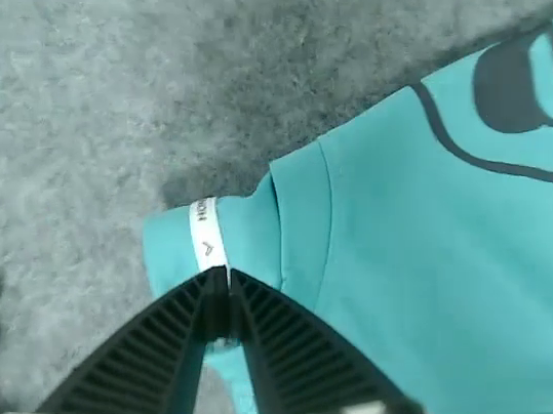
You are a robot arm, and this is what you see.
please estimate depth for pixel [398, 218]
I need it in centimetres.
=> Its depth is about 17.0 centimetres.
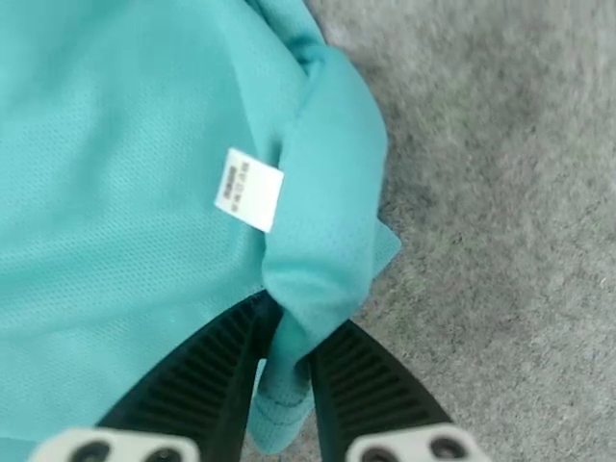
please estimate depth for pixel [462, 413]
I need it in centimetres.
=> Its depth is about 19.8 centimetres.
